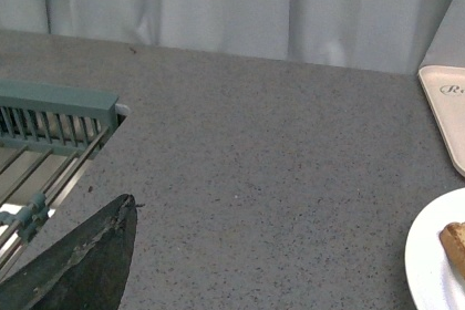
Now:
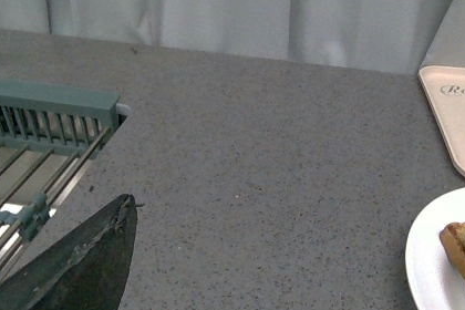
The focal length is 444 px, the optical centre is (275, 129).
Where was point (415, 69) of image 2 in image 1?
[415, 69]
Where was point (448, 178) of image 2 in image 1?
[448, 178]
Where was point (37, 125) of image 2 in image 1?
[35, 125]
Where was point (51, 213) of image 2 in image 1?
[50, 213]
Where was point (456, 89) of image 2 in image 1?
[456, 88]
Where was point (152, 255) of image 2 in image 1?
[151, 255]
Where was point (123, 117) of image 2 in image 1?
[122, 117]
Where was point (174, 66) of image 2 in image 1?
[173, 67]
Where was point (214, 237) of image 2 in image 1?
[213, 237]
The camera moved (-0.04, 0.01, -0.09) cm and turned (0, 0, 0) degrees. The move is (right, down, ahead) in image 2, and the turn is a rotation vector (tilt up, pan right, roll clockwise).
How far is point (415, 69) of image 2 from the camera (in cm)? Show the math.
Same point in image 1: (415, 69)
Lens distortion: small
Corrected for the turn = (415, 69) rotated by (0, 0, 0) degrees = (415, 69)
Parallax in x = 415 - 415 = 0 px, too small to triangulate
Estimated depth ≈ 68.0 cm
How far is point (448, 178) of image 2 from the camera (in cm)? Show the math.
Same point in image 1: (448, 178)
Lens distortion: small
Corrected for the turn = (448, 178) rotated by (0, 0, 0) degrees = (448, 178)
Parallax in x = 448 - 448 = 0 px, too small to triangulate
Estimated depth ≈ 47.6 cm
